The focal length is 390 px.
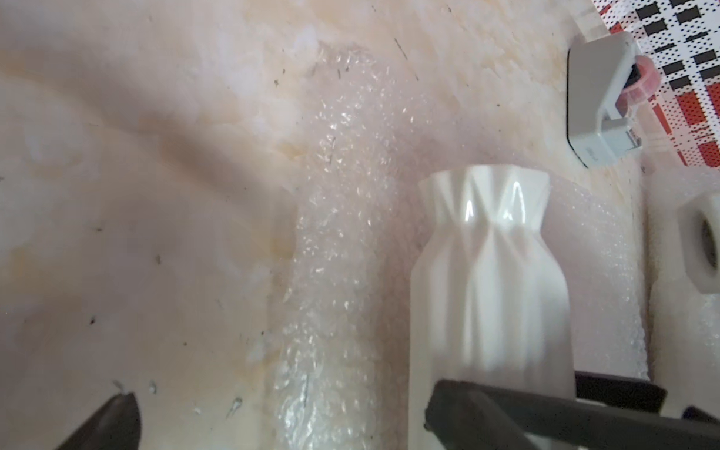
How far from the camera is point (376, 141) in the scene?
20.9 centimetres

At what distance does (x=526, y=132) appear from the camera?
339mm

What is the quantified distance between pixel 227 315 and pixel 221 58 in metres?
0.094

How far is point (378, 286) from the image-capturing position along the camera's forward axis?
0.653ft

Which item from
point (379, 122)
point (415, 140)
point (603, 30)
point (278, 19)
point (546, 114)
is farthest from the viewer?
point (603, 30)

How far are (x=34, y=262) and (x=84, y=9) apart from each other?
0.258ft

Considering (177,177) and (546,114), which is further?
(546,114)

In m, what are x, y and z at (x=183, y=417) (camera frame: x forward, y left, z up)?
(0.128, 0.059, -0.059)

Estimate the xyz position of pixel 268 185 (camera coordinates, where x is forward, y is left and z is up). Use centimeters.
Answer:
(16.0, 3.8, 1.5)

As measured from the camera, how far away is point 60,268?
0.105 meters

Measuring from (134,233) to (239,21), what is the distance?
0.094 meters

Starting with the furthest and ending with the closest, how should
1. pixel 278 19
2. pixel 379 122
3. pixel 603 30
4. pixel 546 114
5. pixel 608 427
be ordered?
pixel 603 30 → pixel 546 114 → pixel 379 122 → pixel 278 19 → pixel 608 427

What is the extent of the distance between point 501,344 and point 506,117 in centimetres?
21.2

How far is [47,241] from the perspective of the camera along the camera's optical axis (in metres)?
0.103

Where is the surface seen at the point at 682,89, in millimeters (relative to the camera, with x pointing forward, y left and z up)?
(685, -484, 199)

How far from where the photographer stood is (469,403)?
99 mm

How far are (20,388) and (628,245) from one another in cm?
53.1

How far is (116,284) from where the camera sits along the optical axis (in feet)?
0.380

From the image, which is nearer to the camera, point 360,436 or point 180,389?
point 180,389

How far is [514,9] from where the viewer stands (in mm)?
355

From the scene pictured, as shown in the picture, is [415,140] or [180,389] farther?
[415,140]

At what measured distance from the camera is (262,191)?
15.7 cm

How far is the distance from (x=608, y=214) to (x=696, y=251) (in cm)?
31.5
